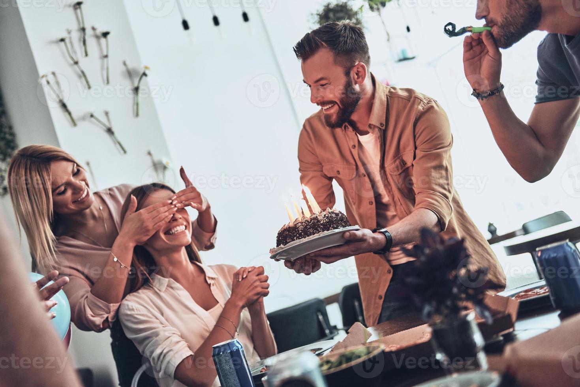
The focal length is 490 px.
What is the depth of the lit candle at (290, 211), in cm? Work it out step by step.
Edge pixels: (286, 202), (293, 222)
Physical span ≈ 9.2 cm
Span in pixels = √((293 − 286)² + (222 − 202)²) = 21 px
Depth = focal length × physical span ÷ span in pixels = 490 × 9.2 ÷ 21 = 214.7 cm
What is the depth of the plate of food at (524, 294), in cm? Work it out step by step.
Edge pixels: (498, 294), (545, 281)
Physical span ≈ 13.2 cm
Span in pixels = √((545 − 498)² + (294 − 281)²) = 49 px
Depth = focal length × physical span ÷ span in pixels = 490 × 13.2 ÷ 49 = 132.0 cm
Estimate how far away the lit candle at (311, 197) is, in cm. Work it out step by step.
Edge pixels: (301, 184), (318, 213)
Physical span ≈ 13.7 cm
Span in pixels = √((318 − 301)² + (213 − 184)²) = 34 px
Depth = focal length × physical span ÷ span in pixels = 490 × 13.7 ÷ 34 = 197.4 cm
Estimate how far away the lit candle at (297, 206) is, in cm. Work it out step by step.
Edge pixels: (292, 194), (300, 218)
Physical span ≈ 10.5 cm
Span in pixels = √((300 − 292)² + (218 − 194)²) = 25 px
Depth = focal length × physical span ÷ span in pixels = 490 × 10.5 ÷ 25 = 205.8 cm
